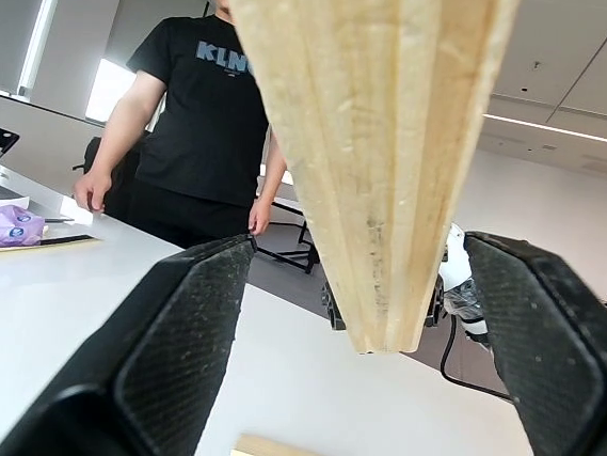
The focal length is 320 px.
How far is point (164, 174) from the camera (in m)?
1.004
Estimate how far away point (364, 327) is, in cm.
14.2
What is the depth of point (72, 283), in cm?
54.6
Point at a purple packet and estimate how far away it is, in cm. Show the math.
Pixel: (20, 226)
Endpoints: (21, 208), (21, 246)
Apparent span = 246 - 208 = 38 px
True span ~ 7.3 cm
Depth = focal length * true span / apparent span = 320 * 7.3 / 38 = 61.5 cm
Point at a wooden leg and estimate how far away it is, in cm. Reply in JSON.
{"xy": [373, 42], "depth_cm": 5.2}
